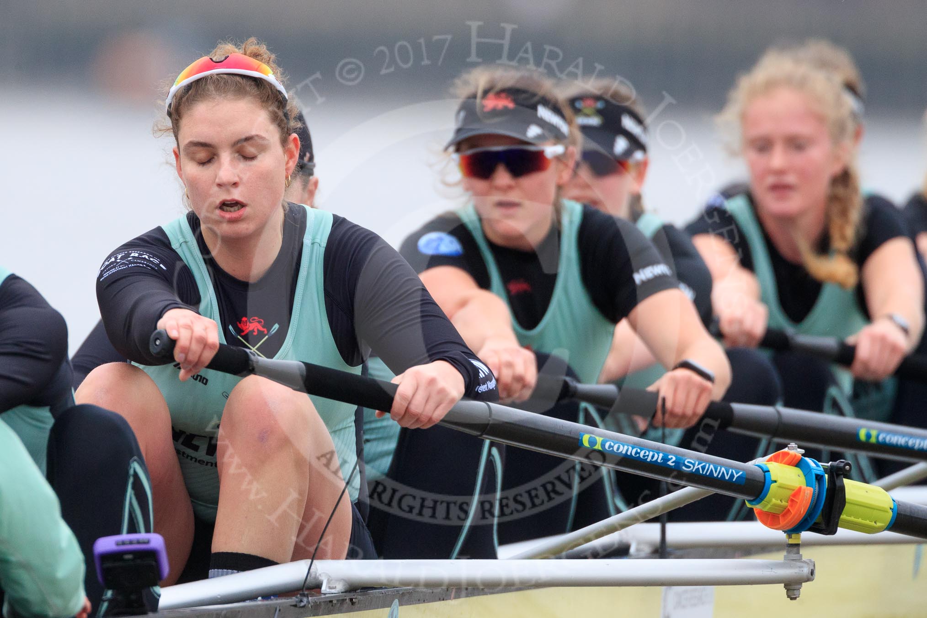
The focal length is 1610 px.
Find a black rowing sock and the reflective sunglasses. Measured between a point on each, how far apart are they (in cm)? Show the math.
Black rowing sock: pixel (236, 562), depth ≈ 183.5 cm
Reflective sunglasses: pixel (508, 159), depth ≈ 246.7 cm
Difference across the image ≈ 61.4 cm
Depth difference = 246.7 − 183.5 = 63.2 cm
Total distance = √(difference across the image² + depth difference²) = √(61.4² + 63.2²) = 88.1 cm
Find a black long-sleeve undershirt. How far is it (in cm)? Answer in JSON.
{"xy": [349, 299], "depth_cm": 196.8}
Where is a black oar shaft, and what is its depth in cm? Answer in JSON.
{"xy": [503, 423], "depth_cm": 190.5}
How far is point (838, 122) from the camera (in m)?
3.37
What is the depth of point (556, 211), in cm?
257.4
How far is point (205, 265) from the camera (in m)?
1.96
